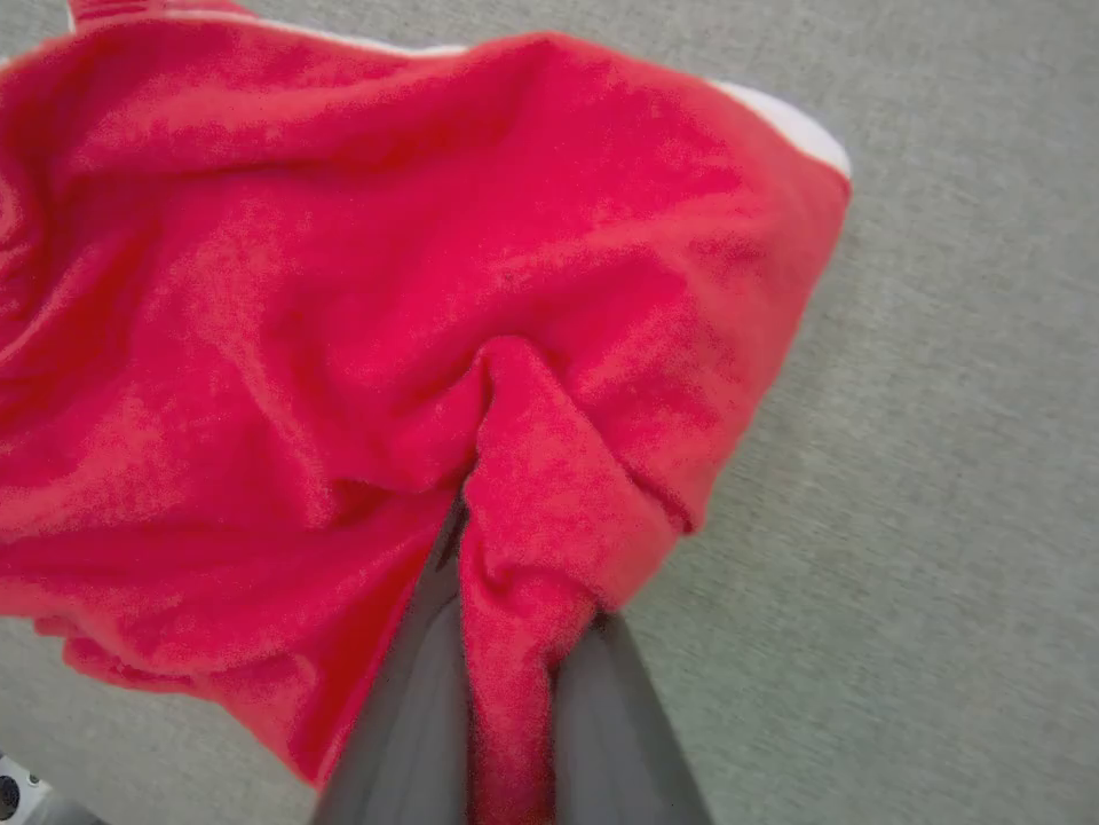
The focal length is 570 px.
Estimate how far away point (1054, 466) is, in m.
0.120
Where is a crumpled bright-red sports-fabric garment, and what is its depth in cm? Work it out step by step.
Position in the image: (240, 288)
Endpoints: (243, 723), (391, 46)
Apparent size = √((391 − 243)² + (723 − 46)²) = 693 px
Real size ≈ 14.5 cm
Depth = focal length × real size ÷ apparent size = 570 × 14.5 ÷ 693 = 11.9 cm
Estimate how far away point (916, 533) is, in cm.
11.9
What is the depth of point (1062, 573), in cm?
11.8
